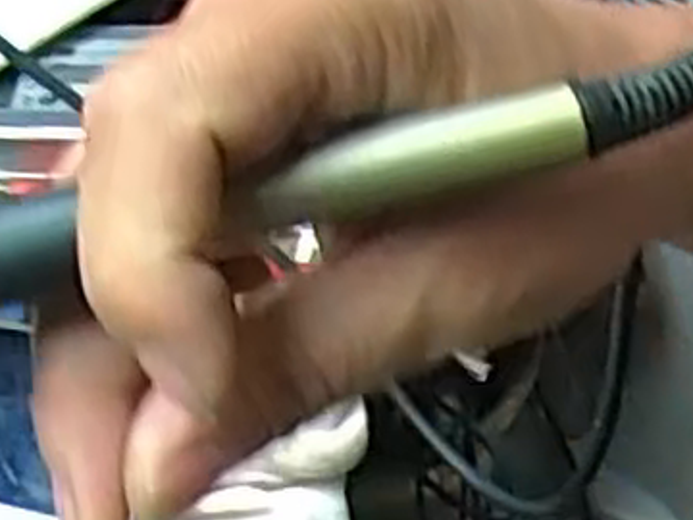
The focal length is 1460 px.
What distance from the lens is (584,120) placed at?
0.22 metres

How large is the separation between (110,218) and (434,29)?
6.0 cm

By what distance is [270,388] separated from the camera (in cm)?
22.8

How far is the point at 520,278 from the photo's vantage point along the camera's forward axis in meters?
0.24

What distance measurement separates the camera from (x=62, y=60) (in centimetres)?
49.3

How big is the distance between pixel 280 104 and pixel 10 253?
0.151 ft

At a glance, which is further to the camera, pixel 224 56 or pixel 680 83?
pixel 680 83

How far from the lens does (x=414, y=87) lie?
0.22 m

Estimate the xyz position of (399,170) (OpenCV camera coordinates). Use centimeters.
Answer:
(0.8, -1.4, 22.3)

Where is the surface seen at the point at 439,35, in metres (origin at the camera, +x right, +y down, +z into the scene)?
(0.014, -0.034, 0.224)

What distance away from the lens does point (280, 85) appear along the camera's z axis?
0.20m

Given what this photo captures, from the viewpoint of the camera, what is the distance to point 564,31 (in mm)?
247

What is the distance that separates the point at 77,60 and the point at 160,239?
309 mm

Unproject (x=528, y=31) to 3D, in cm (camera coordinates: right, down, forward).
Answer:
(2.9, -3.7, 23.9)

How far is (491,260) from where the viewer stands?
0.24m

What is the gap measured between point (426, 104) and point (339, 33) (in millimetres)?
20

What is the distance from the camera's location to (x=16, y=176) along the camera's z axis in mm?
473

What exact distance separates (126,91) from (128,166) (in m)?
0.01

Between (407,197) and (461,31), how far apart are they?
0.089 feet
